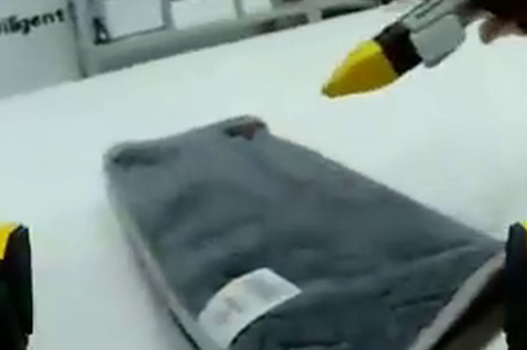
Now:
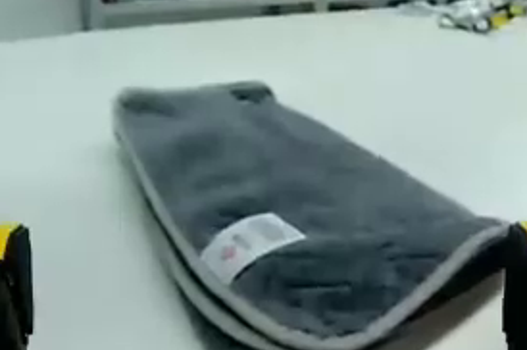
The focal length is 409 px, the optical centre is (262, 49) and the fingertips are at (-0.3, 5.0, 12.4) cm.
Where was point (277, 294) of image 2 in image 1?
out of view
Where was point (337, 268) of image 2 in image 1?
[335, 323]
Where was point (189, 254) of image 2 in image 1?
[185, 320]
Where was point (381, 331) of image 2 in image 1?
out of view
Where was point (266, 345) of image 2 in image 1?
out of view
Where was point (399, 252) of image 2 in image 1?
[400, 300]
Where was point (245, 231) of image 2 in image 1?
[238, 293]
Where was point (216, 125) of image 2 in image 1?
[207, 173]
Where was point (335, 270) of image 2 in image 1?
[333, 326]
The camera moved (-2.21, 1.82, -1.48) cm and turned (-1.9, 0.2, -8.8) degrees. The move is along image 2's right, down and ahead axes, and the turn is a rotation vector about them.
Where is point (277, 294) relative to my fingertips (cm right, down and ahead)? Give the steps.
In image 1: out of view, so can't triangulate
Estimated depth ≈ 15.7 cm
Right of the camera ≈ 0.7 cm
Down from the camera ≈ 10.8 cm
Offset = (right, down, depth) - fingertips = (0.7, 10.8, 15.7) - (-0.3, 5.0, 12.4) = (1.0, 5.8, 3.3) cm
Between the fingers? no
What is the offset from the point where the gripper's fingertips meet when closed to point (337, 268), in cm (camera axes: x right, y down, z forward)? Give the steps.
In image 1: (335, 323)
Lens distortion: too large to triangulate
Estimated depth ≈ 16.7 cm
Right of the camera ≈ 3.5 cm
Down from the camera ≈ 10.1 cm
Offset = (right, down, depth) - fingertips = (3.5, 10.1, 16.7) - (-0.3, 5.0, 12.4) = (3.8, 5.1, 4.3) cm
Between the fingers? no
